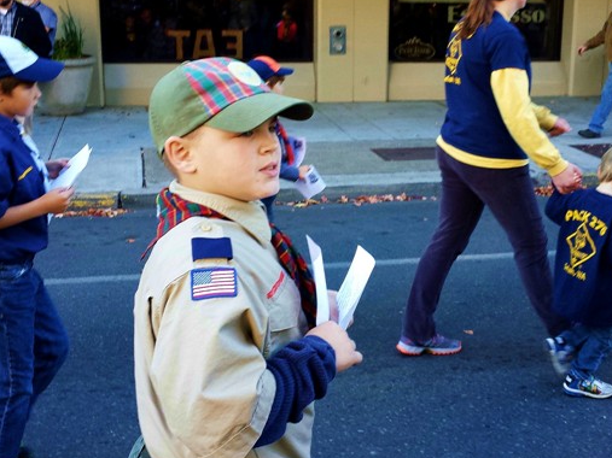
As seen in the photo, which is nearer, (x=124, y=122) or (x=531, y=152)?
(x=531, y=152)

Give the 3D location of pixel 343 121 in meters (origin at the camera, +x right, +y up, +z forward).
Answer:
(0.52, 1.51, 13.28)

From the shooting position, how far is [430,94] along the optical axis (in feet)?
50.5

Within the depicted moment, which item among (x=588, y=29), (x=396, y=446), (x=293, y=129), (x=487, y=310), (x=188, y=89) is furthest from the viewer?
(x=588, y=29)

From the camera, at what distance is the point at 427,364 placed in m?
5.07

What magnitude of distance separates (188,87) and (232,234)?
0.30 metres

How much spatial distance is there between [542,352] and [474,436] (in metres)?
1.15

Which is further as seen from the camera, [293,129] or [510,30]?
[293,129]

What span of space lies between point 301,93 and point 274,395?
43.7 feet

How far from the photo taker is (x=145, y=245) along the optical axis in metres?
7.50

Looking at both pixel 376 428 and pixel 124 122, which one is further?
pixel 124 122

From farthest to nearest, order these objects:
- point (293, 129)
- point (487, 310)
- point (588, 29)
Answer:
point (588, 29) > point (293, 129) > point (487, 310)

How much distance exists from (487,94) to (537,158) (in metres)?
0.41

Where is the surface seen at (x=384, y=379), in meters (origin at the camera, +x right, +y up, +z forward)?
(0.40, -0.76, 4.89)

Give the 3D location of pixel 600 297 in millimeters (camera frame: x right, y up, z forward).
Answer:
(1361, -315, 4403)

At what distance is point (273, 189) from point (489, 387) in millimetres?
3103

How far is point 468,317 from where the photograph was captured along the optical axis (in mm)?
5784

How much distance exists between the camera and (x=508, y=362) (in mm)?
5113

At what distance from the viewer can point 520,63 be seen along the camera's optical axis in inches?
171

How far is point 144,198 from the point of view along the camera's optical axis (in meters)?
9.00

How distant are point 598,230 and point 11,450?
2.67 m

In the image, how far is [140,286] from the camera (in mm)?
1942

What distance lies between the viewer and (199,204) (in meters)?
1.91
